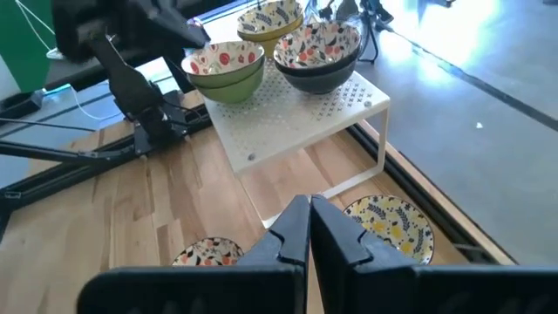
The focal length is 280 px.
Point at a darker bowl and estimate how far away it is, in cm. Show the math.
Pixel: (318, 84)
Opposite edges: (288, 82), (351, 74)
Size in the image = √((351 − 288)² + (82 − 74)²) = 64 px
Actual size ≈ 8.3 cm
Depth = focal length × actual size / size in the image = 280 × 8.3 / 64 = 36.3 cm
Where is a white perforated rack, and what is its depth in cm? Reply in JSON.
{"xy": [268, 126], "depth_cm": 39.4}
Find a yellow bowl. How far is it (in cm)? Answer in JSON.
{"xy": [270, 21], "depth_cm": 52.2}
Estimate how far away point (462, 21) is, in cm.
229.7
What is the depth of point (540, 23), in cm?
204.8
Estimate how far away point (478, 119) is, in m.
1.596
